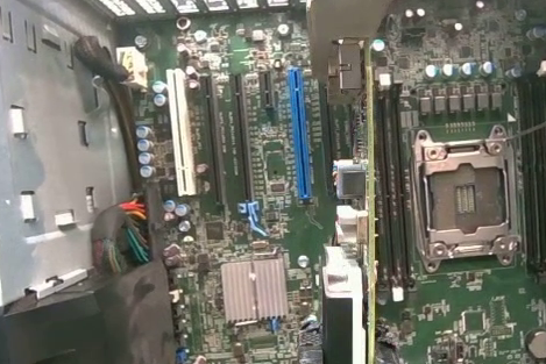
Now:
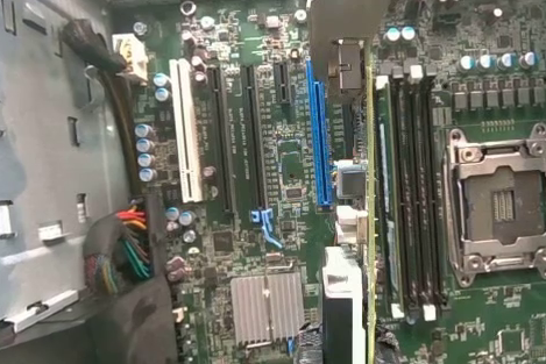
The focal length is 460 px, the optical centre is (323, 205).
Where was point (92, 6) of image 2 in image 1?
[99, 23]
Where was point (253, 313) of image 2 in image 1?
[241, 295]
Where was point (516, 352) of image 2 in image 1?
[478, 331]
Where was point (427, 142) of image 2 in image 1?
[396, 142]
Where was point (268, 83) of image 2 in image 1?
[254, 89]
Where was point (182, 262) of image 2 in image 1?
[178, 249]
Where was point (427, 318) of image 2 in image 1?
[396, 298]
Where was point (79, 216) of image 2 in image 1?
[88, 207]
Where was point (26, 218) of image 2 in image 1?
[45, 206]
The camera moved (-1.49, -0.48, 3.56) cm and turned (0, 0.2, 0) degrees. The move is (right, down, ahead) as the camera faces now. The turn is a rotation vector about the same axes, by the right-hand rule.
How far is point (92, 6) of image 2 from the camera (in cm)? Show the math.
Match in image 1: (99, 23)
Lens distortion: small
Corrected for the turn = (99, 23) rotated by (0, -0.2, 0) degrees = (97, 23)
Shift in y = 23 - 6 = 17 px
Pixels from centre = 23 - 205 = -182 px
Depth = (focal length * move down - pixels from centre * move ahead) / shift = (460 * (-0.48) - (-182) * 3.56) / 17 = (-220.8 - (-647.92)) / 17 = 427.12 / 17 = 25.1 cm
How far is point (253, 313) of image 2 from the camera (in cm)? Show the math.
Match in image 1: (241, 295)
Lens distortion: small
Corrected for the turn = (241, 295) rotated by (0, -0.2, 0) degrees = (239, 295)
Shift in y = 295 - 313 = -18 px
Pixels from centre = 295 - 205 = 90 px
Depth = (focal length * move down - pixels from centre * move ahead) / shift = (460 * (-0.48) - 90 * 3.56) / (-18) = (-220.8 - 320.4) / (-18) = -541.2 / (-18) = 30.1 cm
